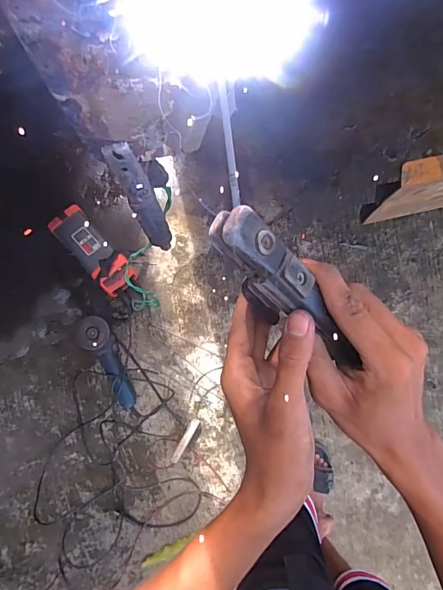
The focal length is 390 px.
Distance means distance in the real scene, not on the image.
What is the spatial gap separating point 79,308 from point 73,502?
58.1 cm

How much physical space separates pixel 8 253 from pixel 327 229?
38.86 inches

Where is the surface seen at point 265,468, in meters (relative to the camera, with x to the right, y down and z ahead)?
(0.029, 0.113, 0.252)

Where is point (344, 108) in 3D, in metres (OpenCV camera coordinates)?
(0.417, -0.634, 1.320)

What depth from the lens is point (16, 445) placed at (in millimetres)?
1144

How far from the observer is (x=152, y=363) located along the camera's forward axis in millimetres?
1191

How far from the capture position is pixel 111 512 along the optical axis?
117.7cm

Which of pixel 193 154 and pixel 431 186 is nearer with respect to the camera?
pixel 431 186

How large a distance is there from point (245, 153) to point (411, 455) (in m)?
1.19

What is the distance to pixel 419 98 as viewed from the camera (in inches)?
49.85

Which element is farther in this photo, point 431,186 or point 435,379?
point 435,379

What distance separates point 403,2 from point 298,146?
634 mm

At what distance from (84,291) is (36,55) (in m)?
1.04

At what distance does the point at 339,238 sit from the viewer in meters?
1.26

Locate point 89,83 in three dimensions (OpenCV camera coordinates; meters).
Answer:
(-0.087, -0.140, 0.257)

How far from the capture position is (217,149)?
50.57 inches

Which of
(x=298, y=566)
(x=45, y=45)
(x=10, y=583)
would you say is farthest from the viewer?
(x=10, y=583)

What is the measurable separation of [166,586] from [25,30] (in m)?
0.35

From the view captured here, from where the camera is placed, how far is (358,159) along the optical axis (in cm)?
129.6

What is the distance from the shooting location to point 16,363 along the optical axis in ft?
3.84

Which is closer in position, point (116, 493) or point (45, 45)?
point (45, 45)

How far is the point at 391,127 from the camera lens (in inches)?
50.86

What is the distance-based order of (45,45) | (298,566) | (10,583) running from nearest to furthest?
(45,45) → (298,566) → (10,583)
